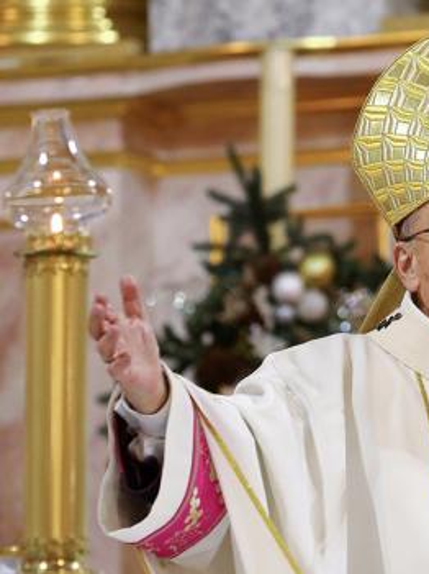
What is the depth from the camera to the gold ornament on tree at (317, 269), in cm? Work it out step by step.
Edges: (320, 251), (320, 288)
Actual span across the line of sight ≈ 12.6 cm
Span in the image = 288 - 251 = 37 px
Focal length ≈ 4450 px
Depth = focal length * actual span / span in the image = 4450 * 12.6 / 37 = 1515.4 cm
